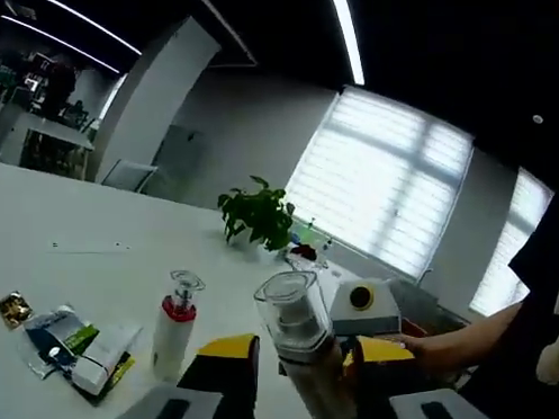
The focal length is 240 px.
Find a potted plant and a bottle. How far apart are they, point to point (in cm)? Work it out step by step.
Potted plant: pixel (258, 214), depth ≈ 99.4 cm
Bottle: pixel (178, 313), depth ≈ 23.9 cm
Difference in the image plane ≈ 17.7 cm
Depth difference = 99.4 - 23.9 = 75.5 cm
Total distance = √(difference in the image plane² + depth difference²) = √(17.7² + 75.5²) = 77.5 cm
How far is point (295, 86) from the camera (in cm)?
278.8
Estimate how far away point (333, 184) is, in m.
2.588
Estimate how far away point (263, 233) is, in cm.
103.1
